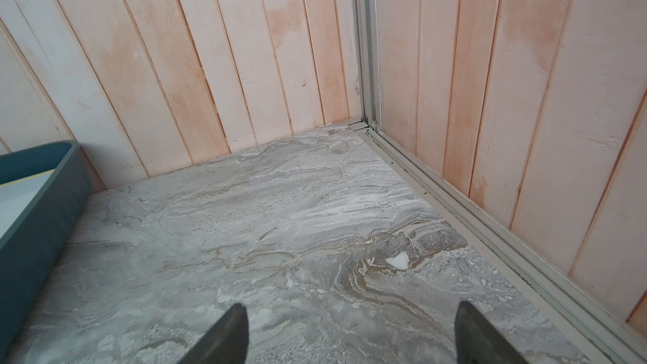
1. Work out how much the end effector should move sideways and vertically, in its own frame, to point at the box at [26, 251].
Go 12.1 inches left and 3.8 inches down.
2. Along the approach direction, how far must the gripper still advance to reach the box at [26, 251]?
5.1 inches forward.
